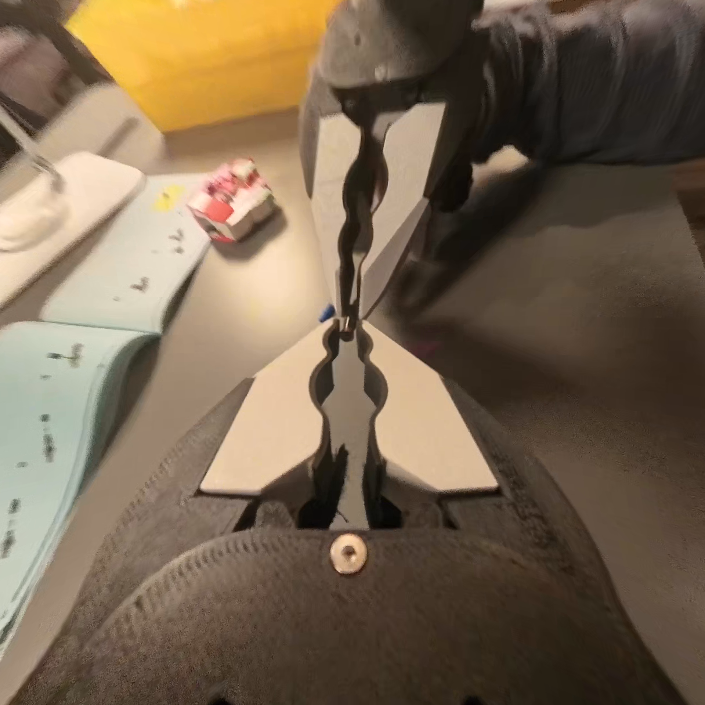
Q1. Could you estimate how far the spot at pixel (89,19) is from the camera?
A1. 29.9 centimeters

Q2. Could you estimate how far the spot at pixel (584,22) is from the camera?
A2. 17.4 centimeters

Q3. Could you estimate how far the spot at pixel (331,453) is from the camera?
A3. 16.4 centimeters

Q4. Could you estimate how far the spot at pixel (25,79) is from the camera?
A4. 272.4 centimeters

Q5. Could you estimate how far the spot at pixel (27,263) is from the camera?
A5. 29.9 centimeters

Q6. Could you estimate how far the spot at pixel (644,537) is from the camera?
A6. 12.9 centimeters

